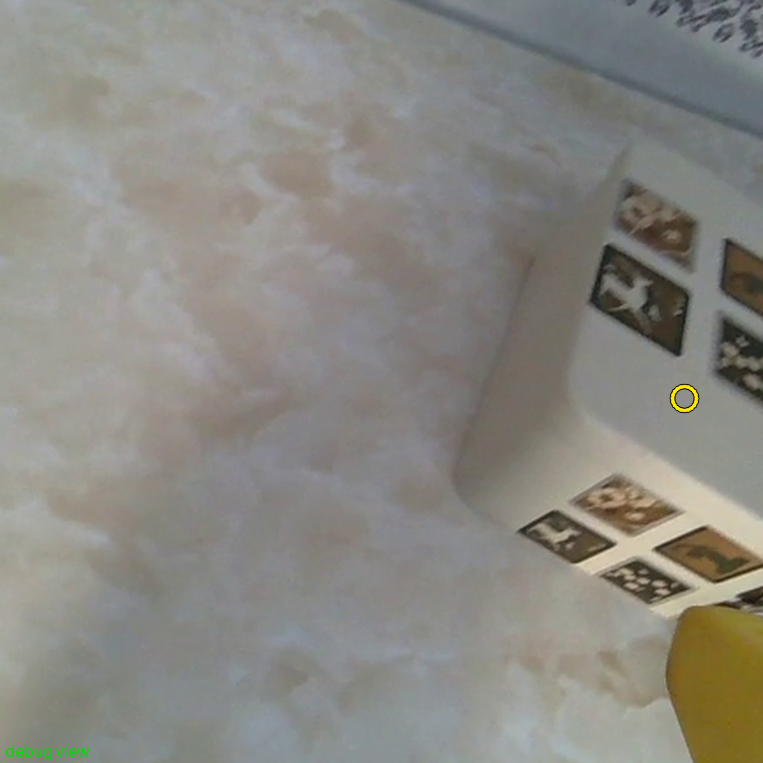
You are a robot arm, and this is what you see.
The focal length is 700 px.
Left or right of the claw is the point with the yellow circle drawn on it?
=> Right.
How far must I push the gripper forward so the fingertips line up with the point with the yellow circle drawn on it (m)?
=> 0.144 metres.
